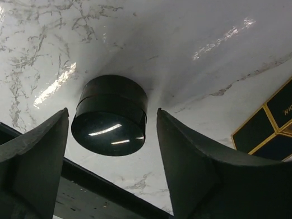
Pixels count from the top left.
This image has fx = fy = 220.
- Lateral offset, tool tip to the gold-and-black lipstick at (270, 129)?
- right 0.09 meters
